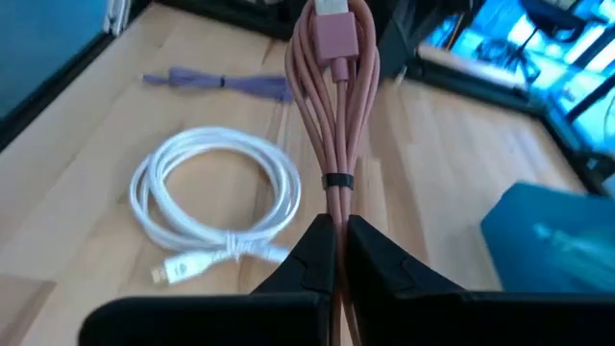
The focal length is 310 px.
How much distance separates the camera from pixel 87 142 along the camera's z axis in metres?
0.287

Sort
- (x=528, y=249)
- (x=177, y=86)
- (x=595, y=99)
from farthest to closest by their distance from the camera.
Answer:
(x=595, y=99), (x=177, y=86), (x=528, y=249)

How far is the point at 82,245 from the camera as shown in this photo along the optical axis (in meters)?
0.231

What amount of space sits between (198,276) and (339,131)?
0.193 m

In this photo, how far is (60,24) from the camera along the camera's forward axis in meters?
0.376

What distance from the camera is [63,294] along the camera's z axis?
209 millimetres

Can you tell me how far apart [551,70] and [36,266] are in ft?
13.822

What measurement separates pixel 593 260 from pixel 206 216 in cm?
36.6

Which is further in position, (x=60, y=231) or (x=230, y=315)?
(x=60, y=231)

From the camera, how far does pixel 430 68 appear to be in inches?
22.31

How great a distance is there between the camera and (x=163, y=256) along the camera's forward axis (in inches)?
9.60

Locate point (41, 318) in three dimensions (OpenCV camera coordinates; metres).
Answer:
(-0.175, 0.093, 0.198)

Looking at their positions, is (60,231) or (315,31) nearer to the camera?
(315,31)

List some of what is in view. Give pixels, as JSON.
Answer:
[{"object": "pink cable", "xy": [331, 106]}]

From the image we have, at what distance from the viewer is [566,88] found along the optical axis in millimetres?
3162

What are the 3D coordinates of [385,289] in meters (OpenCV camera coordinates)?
(0.014, 0.023, 0.061)

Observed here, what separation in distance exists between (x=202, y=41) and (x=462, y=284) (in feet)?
1.467

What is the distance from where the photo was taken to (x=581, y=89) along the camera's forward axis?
3.168 m
